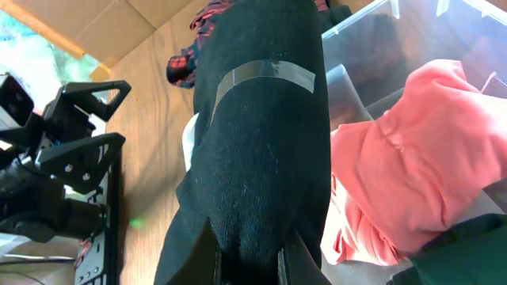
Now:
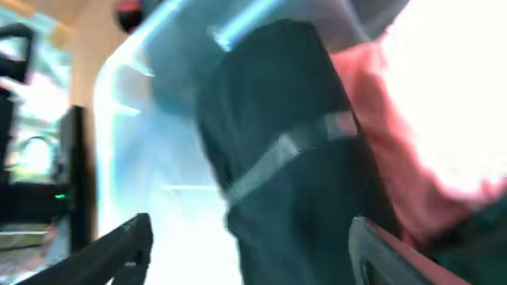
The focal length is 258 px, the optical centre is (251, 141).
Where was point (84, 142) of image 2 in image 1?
[119, 170]
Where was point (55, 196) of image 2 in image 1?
[99, 215]
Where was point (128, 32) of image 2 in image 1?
[173, 82]
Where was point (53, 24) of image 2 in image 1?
[96, 65]
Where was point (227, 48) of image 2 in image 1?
hidden
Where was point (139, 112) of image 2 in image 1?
hidden
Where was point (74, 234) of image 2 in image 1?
[108, 250]
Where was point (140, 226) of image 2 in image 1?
on the gripper
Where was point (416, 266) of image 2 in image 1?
on the gripper
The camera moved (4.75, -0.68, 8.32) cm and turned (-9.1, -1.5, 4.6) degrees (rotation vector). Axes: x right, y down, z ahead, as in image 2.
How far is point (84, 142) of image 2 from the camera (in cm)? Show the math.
In image 1: (119, 170)
Lens distortion: small
Without the rotation = (119, 170) rotated by (9.1, 1.5, -4.6) degrees = (130, 139)
Shift in x = 130 − 84 = 46 px
Pixels from centre = 130 − 251 = -121 px
Depth = (focal length × move right − pixels from centre × move ahead) ÷ shift = (258 × 4.75 − (-121) × 8.32) ÷ 46 = (1225.5 − (-1006.72)) ÷ 46 = 2232.22 ÷ 46 = 48.5 cm
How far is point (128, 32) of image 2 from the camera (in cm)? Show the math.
In image 1: (173, 82)
Lens distortion: small
Without the rotation = (173, 82) rotated by (9.1, 1.5, -4.6) degrees = (170, 44)
Shift in x = 170 − 128 = 42 px
Pixels from centre = 170 − 251 = -81 px
Depth = (focal length × move right − pixels from centre × move ahead) ÷ shift = (258 × 4.75 − (-81) × 8.32) ÷ 42 = (1225.5 − (-673.92)) ÷ 42 = 1899.42 ÷ 42 = 45.2 cm
